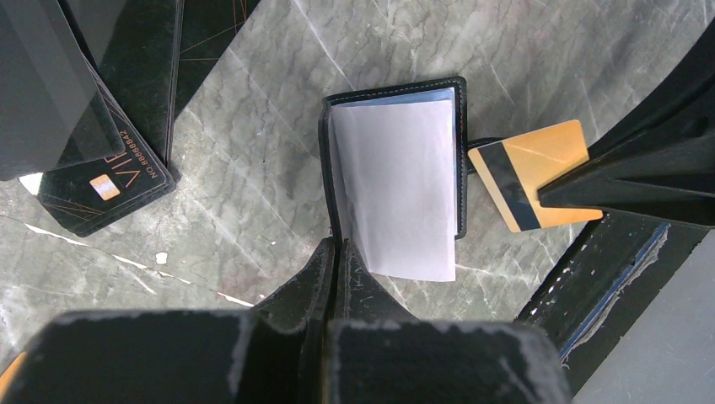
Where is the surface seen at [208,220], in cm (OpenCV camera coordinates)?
(-8.1, 0.9, 19.9)

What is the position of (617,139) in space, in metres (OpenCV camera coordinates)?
(0.126, -0.031, 0.174)

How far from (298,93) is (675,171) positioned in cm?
18.5

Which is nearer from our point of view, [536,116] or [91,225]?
[91,225]

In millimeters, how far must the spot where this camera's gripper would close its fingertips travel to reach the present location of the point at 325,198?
68

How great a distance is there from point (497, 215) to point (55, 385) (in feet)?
0.83

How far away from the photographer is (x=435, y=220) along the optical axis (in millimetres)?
195

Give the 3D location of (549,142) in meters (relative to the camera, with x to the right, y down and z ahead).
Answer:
(0.096, -0.031, 0.181)

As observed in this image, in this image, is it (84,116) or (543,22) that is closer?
(84,116)

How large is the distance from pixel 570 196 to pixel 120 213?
0.767 feet

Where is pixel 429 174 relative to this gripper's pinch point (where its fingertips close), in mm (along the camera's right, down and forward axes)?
(44, -33, 39)

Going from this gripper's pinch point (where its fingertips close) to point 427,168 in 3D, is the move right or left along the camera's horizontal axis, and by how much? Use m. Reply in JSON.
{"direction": "right", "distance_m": 0.043}

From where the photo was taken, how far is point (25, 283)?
184mm

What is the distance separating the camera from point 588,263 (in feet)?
0.96

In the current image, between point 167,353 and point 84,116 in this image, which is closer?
point 167,353

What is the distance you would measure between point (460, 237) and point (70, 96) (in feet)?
0.73

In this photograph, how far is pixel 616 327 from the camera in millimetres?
328

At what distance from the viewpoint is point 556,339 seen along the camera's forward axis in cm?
31.3

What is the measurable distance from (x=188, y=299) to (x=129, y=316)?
0.649ft

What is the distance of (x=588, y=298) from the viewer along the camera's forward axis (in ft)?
1.01

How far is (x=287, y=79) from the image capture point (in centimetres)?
18.5

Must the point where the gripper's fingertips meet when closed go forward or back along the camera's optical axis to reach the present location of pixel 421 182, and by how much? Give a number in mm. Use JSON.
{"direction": "forward", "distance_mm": 41}

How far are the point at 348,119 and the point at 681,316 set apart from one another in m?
0.40

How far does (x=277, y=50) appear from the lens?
0.589ft

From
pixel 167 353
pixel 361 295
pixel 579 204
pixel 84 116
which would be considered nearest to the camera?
pixel 167 353

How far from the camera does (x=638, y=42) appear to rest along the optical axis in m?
0.23

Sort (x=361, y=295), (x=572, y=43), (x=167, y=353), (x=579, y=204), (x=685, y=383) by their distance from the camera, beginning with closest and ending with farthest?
1. (x=167, y=353)
2. (x=361, y=295)
3. (x=579, y=204)
4. (x=572, y=43)
5. (x=685, y=383)
